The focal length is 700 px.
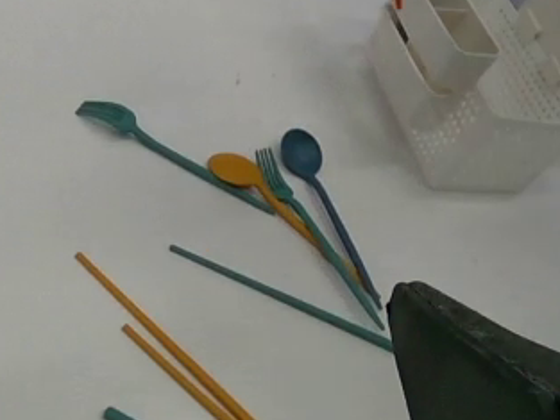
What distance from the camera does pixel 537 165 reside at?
0.684 meters

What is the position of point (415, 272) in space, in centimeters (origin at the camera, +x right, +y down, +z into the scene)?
(11.1, 5.2, 59.3)

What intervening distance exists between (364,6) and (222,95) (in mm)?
280

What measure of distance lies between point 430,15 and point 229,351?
33.5 centimetres

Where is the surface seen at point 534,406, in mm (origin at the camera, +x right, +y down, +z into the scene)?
(29, 23, 84)

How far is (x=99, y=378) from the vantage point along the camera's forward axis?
41.9 cm

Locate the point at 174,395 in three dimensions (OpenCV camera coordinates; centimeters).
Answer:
(-6.7, 11.7, 43.4)

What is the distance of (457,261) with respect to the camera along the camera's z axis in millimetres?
623

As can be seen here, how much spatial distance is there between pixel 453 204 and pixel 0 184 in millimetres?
406

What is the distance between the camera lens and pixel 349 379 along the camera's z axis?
49.9 centimetres

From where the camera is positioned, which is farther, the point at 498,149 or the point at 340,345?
the point at 498,149

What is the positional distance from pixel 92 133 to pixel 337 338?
24.3cm

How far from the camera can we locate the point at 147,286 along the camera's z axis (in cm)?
47.3

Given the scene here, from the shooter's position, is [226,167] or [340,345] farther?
[226,167]

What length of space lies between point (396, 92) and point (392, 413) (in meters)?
0.312

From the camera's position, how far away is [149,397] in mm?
426

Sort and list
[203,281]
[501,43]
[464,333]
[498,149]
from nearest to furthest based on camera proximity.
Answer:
[464,333], [203,281], [498,149], [501,43]

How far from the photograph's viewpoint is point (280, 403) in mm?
464

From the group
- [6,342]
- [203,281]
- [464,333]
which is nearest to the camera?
[464,333]

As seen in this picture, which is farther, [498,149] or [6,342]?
[498,149]

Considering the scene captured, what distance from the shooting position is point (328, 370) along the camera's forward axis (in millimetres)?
496

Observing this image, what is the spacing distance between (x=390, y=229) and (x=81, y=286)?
10.98 inches

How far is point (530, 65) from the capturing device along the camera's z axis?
718 millimetres
